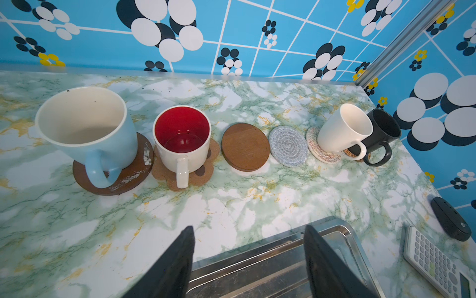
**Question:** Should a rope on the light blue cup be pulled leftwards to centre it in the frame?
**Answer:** No

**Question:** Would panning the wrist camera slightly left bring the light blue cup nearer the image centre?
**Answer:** Yes

